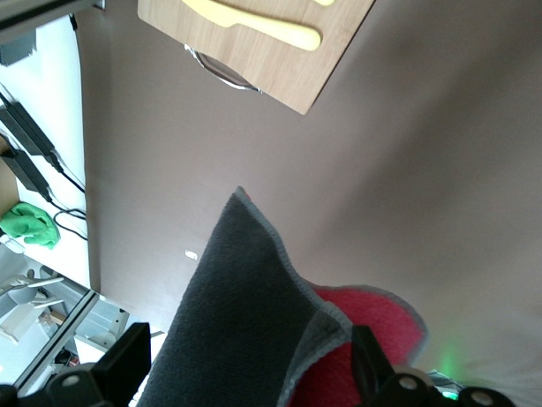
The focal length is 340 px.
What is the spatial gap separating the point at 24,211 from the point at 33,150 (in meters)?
0.340

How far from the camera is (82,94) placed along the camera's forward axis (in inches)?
22.42

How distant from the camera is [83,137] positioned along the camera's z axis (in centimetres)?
65.0

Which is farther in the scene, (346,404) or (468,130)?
(468,130)

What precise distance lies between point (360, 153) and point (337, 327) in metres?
0.341

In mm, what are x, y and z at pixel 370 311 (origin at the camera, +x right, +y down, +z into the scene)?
(52, 56, 176)

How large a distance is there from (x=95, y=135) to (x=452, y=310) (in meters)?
0.733

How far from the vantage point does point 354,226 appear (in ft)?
1.828

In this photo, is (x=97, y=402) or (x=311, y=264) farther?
(x=311, y=264)

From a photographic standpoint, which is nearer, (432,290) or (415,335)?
(415,335)

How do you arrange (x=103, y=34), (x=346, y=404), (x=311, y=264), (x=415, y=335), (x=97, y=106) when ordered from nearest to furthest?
1. (x=346, y=404)
2. (x=415, y=335)
3. (x=103, y=34)
4. (x=97, y=106)
5. (x=311, y=264)

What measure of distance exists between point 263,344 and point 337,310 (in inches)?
1.52

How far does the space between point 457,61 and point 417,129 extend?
8.6 centimetres

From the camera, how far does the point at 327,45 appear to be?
0.368 meters

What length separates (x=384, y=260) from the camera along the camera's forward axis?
23.15 inches

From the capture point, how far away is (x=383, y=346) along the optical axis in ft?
0.541

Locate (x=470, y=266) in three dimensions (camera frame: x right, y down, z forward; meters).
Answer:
(0.314, 0.099, 0.528)

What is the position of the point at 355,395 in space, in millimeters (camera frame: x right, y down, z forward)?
(37, 84, 146)

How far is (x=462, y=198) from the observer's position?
44.8 cm

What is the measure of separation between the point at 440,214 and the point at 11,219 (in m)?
1.067

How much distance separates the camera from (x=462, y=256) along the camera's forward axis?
519mm

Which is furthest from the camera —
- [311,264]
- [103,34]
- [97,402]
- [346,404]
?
[311,264]

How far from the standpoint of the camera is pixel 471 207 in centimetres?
45.3
